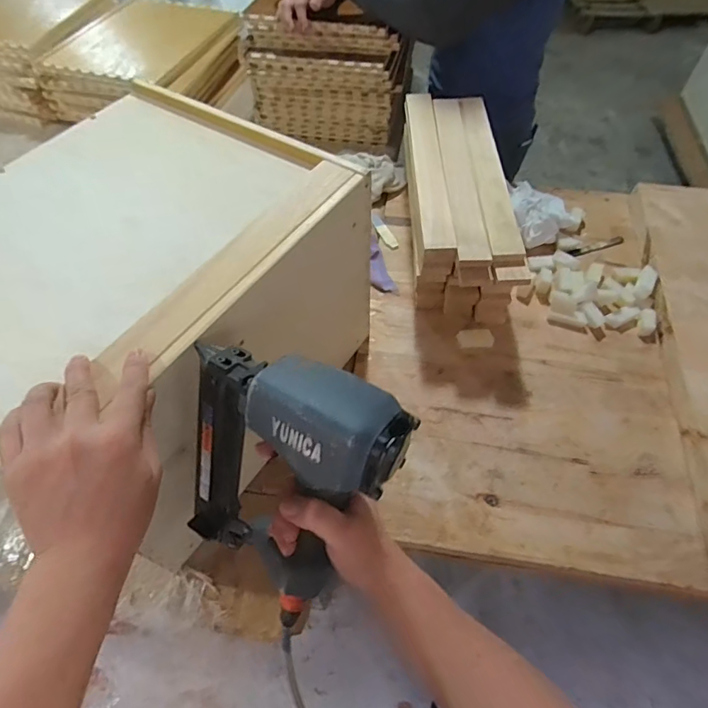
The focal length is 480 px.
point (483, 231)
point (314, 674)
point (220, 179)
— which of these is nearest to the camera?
point (220, 179)

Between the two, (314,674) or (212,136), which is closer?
(212,136)

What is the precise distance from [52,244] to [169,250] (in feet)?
0.351

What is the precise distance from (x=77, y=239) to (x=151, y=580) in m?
0.363

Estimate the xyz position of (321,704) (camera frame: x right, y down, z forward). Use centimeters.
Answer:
(-7.4, 80.7, 110.2)

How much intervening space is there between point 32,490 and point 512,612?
122.4 cm

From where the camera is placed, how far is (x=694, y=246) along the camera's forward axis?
0.757 m

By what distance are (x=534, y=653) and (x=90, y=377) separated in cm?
125.6

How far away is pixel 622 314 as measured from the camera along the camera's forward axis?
0.689 metres

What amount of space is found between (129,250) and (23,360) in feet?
0.421

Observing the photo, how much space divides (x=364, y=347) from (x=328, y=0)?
610 millimetres

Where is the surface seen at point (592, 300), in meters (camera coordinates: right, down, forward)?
(0.350, -0.079, 0.704)

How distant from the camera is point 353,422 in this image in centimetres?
29.2

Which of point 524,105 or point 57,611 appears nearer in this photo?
point 57,611

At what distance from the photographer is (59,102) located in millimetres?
962

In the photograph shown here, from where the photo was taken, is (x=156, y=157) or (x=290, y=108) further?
(x=290, y=108)

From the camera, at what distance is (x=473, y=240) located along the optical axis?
1.952 feet

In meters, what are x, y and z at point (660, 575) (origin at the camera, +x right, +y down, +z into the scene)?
(0.330, 0.238, 0.515)

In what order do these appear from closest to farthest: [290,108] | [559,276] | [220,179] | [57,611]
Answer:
1. [57,611]
2. [220,179]
3. [559,276]
4. [290,108]

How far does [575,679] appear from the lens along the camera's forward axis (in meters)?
1.144

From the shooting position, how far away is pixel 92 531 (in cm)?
27.5

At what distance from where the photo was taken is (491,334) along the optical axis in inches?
26.77

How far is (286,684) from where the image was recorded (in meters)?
1.124
